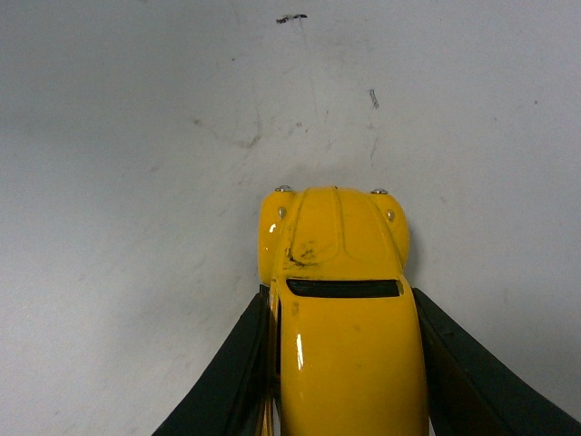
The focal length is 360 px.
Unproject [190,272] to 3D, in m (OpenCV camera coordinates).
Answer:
(-0.034, 0.017, 0.124)

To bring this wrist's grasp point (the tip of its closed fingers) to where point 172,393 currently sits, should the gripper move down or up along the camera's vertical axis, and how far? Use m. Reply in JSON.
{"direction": "down", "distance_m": 0.030}

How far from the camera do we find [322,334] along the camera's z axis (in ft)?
0.269

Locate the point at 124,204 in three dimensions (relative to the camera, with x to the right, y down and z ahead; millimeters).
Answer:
(-59, -6, 127)

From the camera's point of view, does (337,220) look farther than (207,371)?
Yes

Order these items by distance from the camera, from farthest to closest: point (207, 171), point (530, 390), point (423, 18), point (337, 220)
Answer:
point (423, 18)
point (207, 171)
point (337, 220)
point (530, 390)

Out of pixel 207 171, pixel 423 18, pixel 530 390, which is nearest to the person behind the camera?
pixel 530 390

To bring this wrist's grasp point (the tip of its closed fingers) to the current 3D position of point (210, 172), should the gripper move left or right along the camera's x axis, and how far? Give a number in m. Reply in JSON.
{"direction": "left", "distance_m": 0.038}

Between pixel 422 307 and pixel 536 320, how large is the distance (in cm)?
7.9

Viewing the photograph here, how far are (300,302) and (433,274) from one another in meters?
0.069

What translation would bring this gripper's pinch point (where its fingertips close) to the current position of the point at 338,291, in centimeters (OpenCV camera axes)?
(0.4, -0.5, -1.1)

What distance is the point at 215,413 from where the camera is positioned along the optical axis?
61 mm

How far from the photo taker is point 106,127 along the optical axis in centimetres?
13.7

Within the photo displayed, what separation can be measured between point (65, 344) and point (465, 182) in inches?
6.15

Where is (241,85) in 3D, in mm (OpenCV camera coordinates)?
(-20, -56, 148)

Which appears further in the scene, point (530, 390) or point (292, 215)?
point (292, 215)

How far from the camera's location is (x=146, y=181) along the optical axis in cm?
13.1

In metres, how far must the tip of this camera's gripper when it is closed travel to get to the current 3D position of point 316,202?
0.029

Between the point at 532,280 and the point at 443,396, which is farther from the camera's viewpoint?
the point at 532,280

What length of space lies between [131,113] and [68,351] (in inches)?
3.44

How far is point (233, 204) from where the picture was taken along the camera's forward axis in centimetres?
13.1

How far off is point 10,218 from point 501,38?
224mm

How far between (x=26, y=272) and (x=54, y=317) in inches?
0.72

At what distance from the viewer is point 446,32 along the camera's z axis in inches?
6.73

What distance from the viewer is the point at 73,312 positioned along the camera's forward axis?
4.54 inches

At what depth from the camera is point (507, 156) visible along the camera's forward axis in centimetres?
15.4

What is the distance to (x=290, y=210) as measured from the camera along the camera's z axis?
108mm
